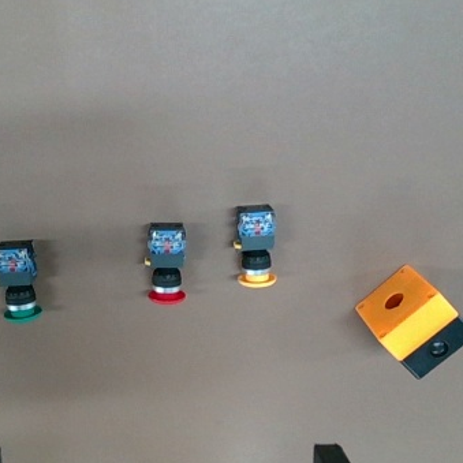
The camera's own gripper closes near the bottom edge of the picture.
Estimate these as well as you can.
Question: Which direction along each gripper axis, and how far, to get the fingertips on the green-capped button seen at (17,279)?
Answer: left: 15.6 centimeters, up: 0.4 centimeters, forward: 35.0 centimeters

